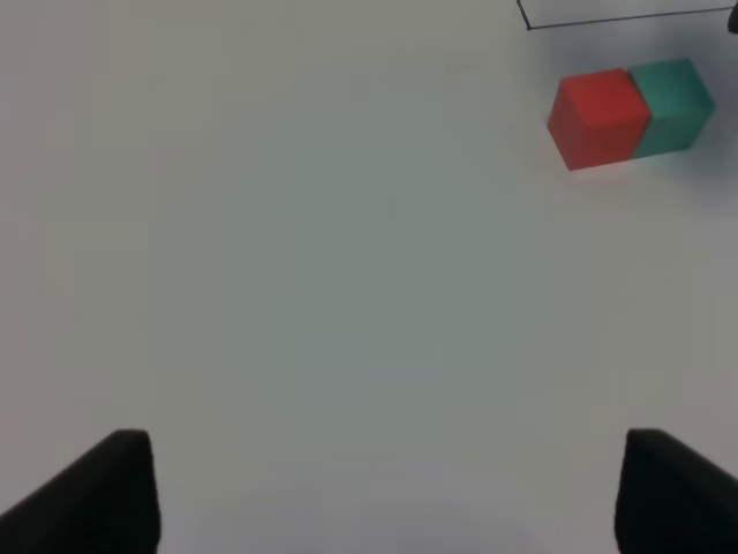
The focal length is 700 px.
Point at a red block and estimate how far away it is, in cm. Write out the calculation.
Position in the image: (601, 114)
Edges: (549, 127), (648, 110)
Size in the image = sqrt((648 - 549)**2 + (127 - 110)**2) = 100 px
True size ~ 5.7 cm
Distance = focal length * true size / size in the image = 700 * 5.7 / 100 = 39.9 cm
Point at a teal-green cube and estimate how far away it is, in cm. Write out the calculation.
Position in the image: (680, 103)
Edges: (670, 62), (675, 150)
Size in the image = sqrt((675 - 670)**2 + (150 - 62)**2) = 88 px
True size ~ 5.0 cm
Distance = focal length * true size / size in the image = 700 * 5.0 / 88 = 39.8 cm
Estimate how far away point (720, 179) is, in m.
0.410
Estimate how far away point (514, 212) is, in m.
0.401
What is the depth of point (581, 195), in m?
0.406
